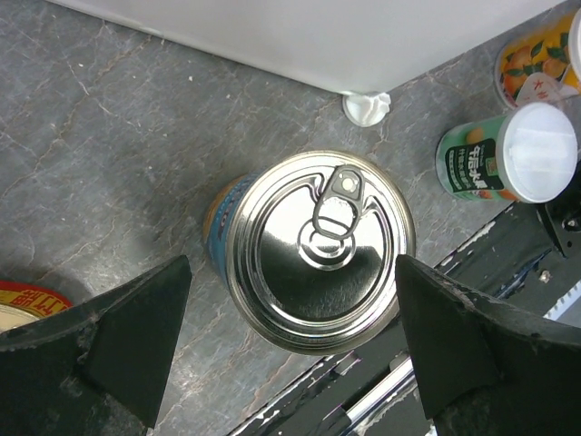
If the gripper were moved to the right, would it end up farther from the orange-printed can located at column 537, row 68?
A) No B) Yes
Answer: A
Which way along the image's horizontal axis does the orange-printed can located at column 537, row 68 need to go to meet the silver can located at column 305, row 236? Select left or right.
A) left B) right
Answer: A
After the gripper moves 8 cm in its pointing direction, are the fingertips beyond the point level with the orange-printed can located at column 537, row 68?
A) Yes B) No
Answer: B
